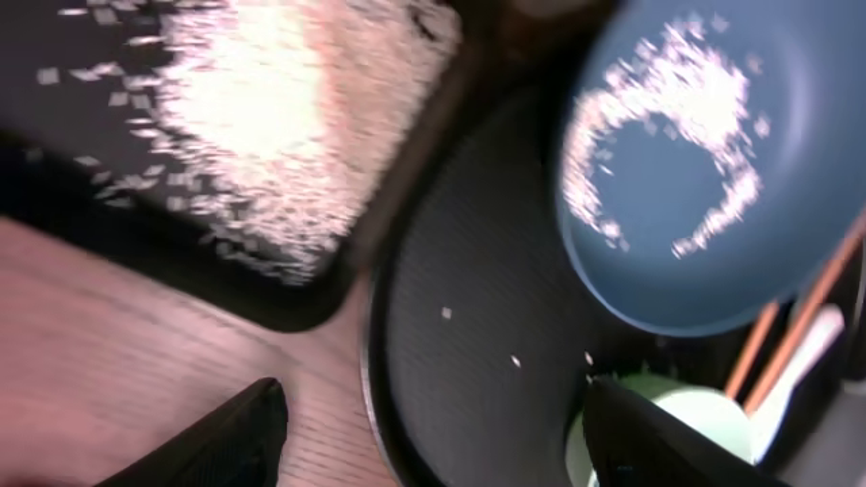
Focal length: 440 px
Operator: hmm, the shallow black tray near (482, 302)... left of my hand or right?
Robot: The shallow black tray near (482, 302)? right.
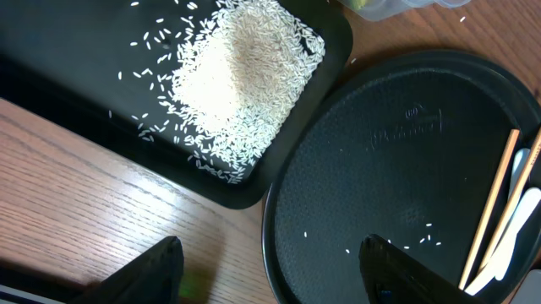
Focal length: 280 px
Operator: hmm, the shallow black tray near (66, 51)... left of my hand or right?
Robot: The shallow black tray near (66, 51)? left.
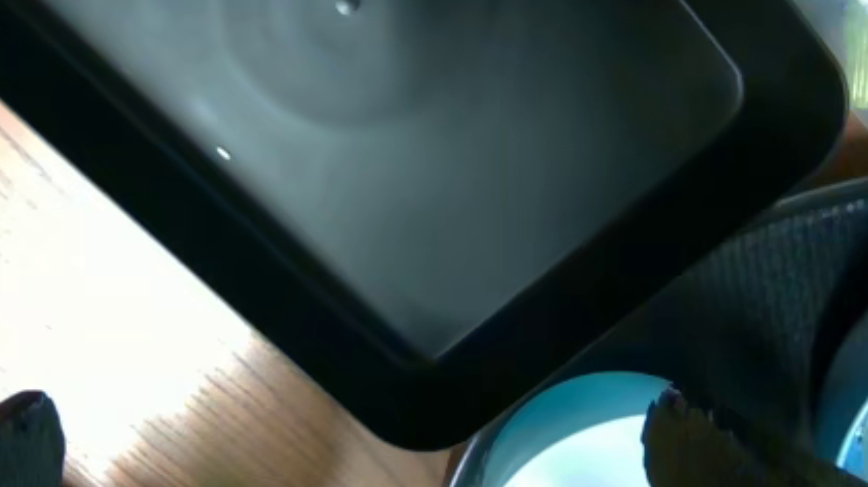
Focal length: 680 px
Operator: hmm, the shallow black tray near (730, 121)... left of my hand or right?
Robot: The shallow black tray near (730, 121)? right.
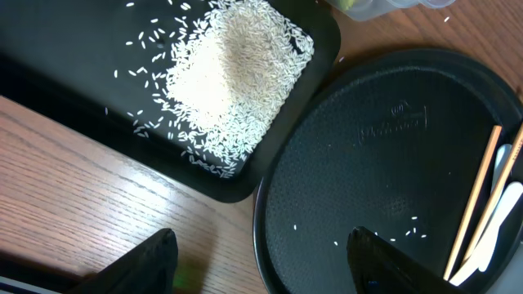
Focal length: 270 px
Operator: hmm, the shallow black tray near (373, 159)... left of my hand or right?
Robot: The shallow black tray near (373, 159)? right.
